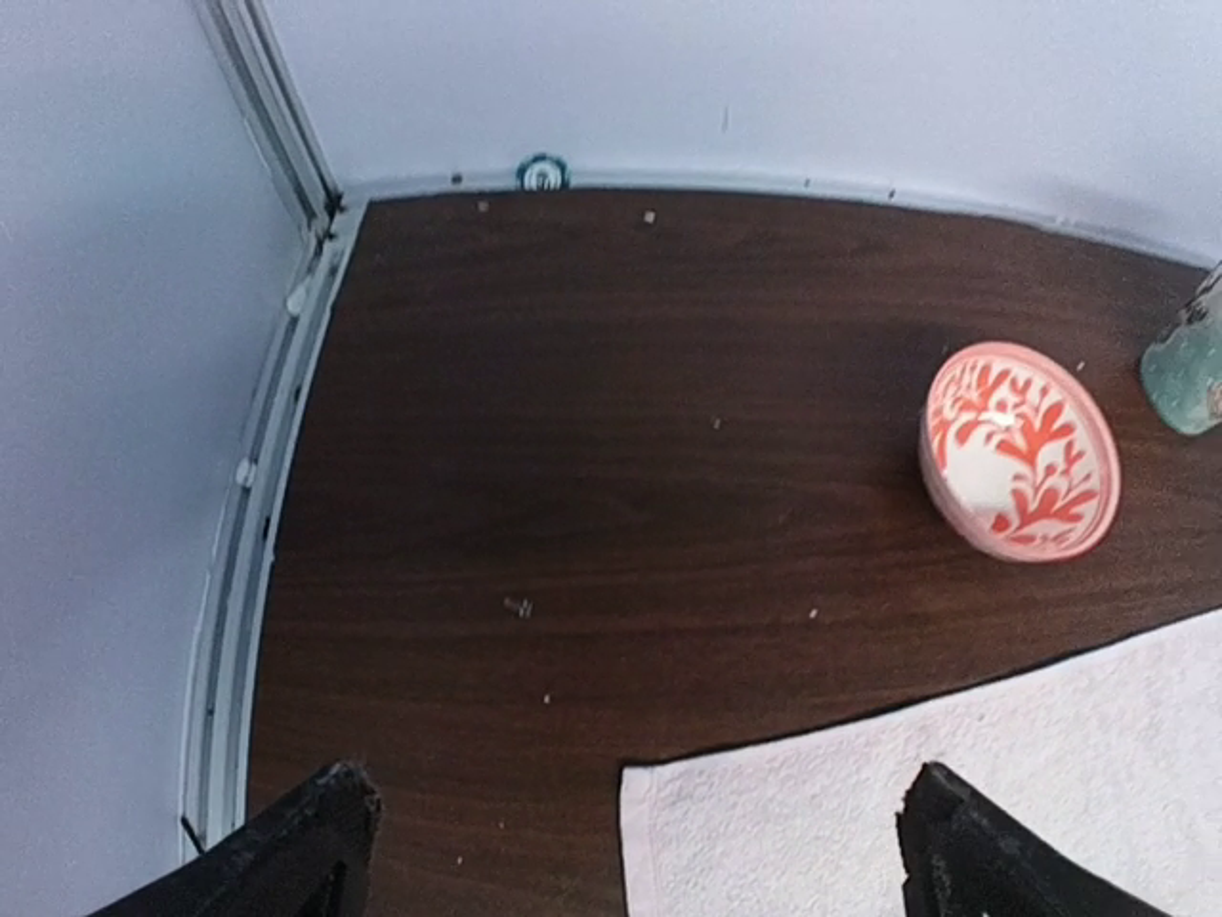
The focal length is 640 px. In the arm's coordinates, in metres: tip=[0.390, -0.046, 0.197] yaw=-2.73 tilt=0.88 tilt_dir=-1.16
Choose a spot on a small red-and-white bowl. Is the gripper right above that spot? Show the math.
Small red-and-white bowl: at (1020, 463)
Going straight down, the gripper lands at: (633, 787)
Offset right in the picture: about 0.211 m
Offset up in the picture: about 0.151 m
Picture right, in the arm's axes = (cos(yaw), sin(yaw)) = (cos(-2.73), sin(-2.73)) = (-0.916, -0.400)
Picture up, in the arm's axes = (-sin(yaw), cos(yaw)) = (0.400, -0.916)
Move = offset right * picture right + offset up * picture up = 0.211 * (-0.916, -0.400) + 0.151 * (0.400, -0.916) = (-0.133, -0.223) m
New position = tip + move = (0.390, -0.046) + (-0.133, -0.223) = (0.257, -0.269) m
Length of the move = sqrt((-0.133)^2 + (-0.223)^2) = 0.260 m
Lined up (within 0.02 m)? 0.260 >= 0.02, so no
